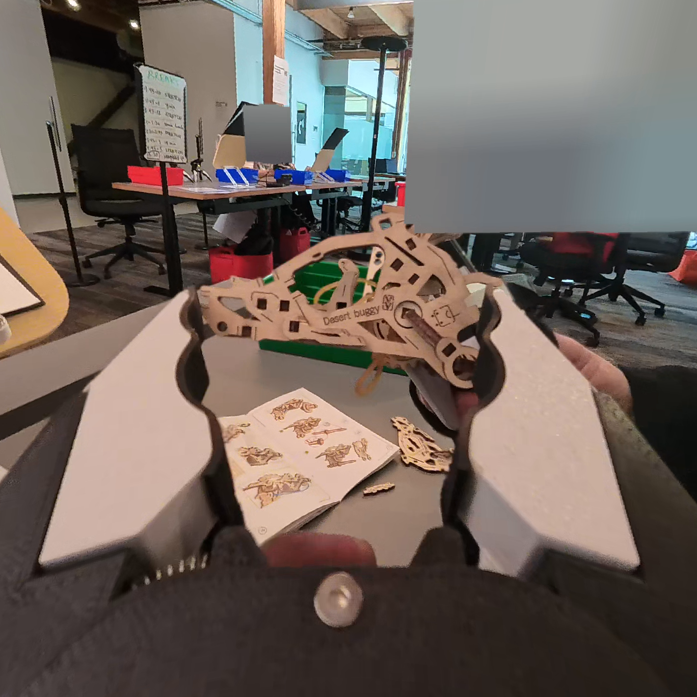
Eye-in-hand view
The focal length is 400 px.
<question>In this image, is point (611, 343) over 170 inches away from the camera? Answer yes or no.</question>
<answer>No.</answer>
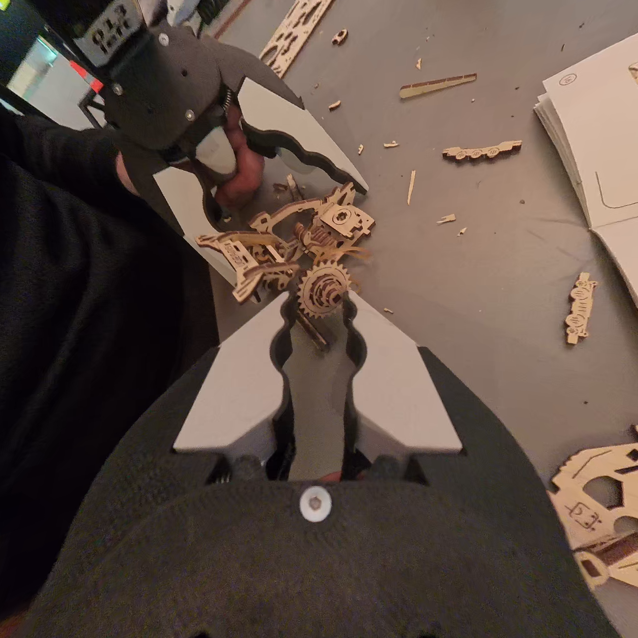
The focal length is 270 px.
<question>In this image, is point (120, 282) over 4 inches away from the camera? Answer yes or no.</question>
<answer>Yes.</answer>
